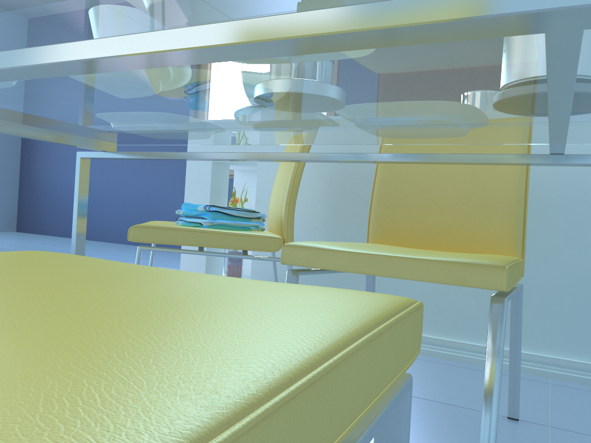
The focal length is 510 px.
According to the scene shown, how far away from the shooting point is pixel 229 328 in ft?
0.77

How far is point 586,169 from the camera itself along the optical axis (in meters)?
1.48

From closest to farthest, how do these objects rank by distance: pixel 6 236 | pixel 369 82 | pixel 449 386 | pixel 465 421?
pixel 369 82, pixel 465 421, pixel 449 386, pixel 6 236

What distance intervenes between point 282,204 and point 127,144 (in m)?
0.44

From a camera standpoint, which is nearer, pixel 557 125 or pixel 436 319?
pixel 557 125

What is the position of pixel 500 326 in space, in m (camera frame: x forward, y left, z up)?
(0.77, -0.31, -0.16)

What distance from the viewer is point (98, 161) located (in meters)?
5.41

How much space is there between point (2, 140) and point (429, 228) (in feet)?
19.4

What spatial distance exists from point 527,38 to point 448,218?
0.82m

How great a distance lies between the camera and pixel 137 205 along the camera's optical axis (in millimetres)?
5156

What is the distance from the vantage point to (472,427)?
3.61ft

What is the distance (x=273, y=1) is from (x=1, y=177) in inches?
251

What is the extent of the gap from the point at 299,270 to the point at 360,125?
30 centimetres

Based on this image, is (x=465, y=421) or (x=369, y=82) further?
(x=465, y=421)

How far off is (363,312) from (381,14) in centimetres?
16

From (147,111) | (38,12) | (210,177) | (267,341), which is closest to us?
(267,341)

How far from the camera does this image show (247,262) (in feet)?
7.88

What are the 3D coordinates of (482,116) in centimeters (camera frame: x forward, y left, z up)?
(68, -25, 14)

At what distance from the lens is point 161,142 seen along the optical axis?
3.88 feet

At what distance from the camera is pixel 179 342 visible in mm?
209

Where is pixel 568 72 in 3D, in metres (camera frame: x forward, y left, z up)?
(0.39, -0.21, 0.11)

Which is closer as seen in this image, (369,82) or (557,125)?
(369,82)

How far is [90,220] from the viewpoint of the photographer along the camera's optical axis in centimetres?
546
